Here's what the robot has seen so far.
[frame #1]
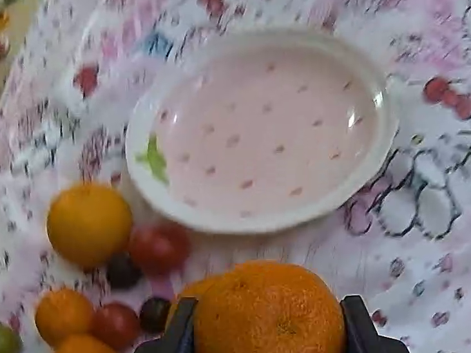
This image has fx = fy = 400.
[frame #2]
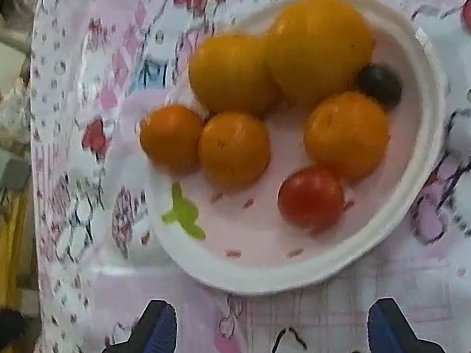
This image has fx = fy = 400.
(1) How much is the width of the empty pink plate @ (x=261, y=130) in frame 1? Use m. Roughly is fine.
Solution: 0.19 m.
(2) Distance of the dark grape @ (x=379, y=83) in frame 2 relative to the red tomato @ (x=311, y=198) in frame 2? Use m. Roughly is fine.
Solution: 0.07 m.
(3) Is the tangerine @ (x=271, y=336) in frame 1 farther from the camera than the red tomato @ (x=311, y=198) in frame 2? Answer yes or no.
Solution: No.
